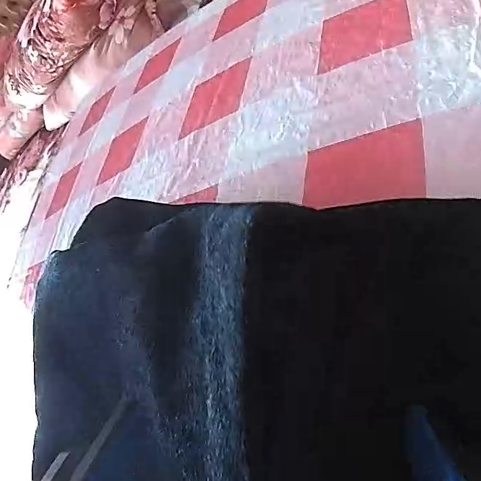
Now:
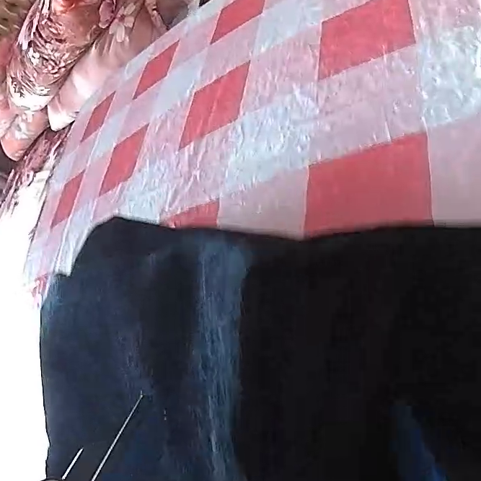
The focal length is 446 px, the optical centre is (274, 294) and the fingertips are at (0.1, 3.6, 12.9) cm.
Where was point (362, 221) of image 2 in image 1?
[359, 200]
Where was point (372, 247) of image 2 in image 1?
[374, 221]
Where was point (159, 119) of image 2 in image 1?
[159, 112]
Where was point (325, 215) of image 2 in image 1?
[323, 198]
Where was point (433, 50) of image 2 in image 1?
[429, 46]
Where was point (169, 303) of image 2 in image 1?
[168, 277]
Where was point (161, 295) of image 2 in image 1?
[160, 269]
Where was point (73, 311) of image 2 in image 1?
[71, 289]
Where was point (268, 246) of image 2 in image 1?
[274, 208]
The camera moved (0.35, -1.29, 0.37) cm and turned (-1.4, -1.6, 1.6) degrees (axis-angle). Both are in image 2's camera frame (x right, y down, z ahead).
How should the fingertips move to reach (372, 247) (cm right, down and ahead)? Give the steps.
Match in image 1: (374, 221)
Lens distortion: small
With the camera's turn undone = (374, 221) rotated by (1.4, 1.6, -1.6) degrees = (385, 206)
Shift in y = 206 - 247 = -41 px
Pixels from centre = 206 - 294 = -88 px
Depth = (focal length * move down - pixels from centre * move ahead) / shift = (446 * (-1.29) - (-88) * 0.37) / (-41) = (-575.34 - (-32.56)) / (-41) = -542.78 / (-41) = 13.2 cm
Right of the camera = (x - centre x) * depth / focal length = (372 - 274) * 13.2 / 446 = 2.9 cm
Down from the camera = (y - centre y) * depth / focal length = (247 - 294) * 13.2 / 446 = -1.4 cm
From the fingertips = (right, down, depth) - fingertips = (2.9, -1.4, 13.2) - (0.1, 3.6, 12.9) = (2.8, -5.0, 0.3) cm
Would the fingertips close on that exact spot? no
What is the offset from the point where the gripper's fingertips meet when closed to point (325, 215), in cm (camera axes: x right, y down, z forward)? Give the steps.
Match in image 1: (323, 198)
Lens distortion: small
With the camera's turn undone = (323, 198) rotated by (1.4, 1.6, -1.6) degrees = (333, 185)
Shift in y = 185 - 215 = -30 px
Pixels from centre = 185 - 294 = -109 px
Depth = (focal length * move down - pixels from centre * move ahead) / shift = (446 * (-1.29) - (-109) * 0.37) / (-30) = (-575.34 - (-40.33)) / (-30) = -535.01 / (-30) = 17.8 cm
Right of the camera = (x - centre x) * depth / focal length = (325 - 274) * 17.8 / 446 = 2.0 cm
Down from the camera = (y - centre y) * depth / focal length = (215 - 294) * 17.8 / 446 = -3.2 cm
From the fingertips = (right, down, depth) - fingertips = (2.0, -3.2, 17.8) - (0.1, 3.6, 12.9) = (1.9, -6.8, 4.9) cm
Would the fingertips close on that exact spot? no
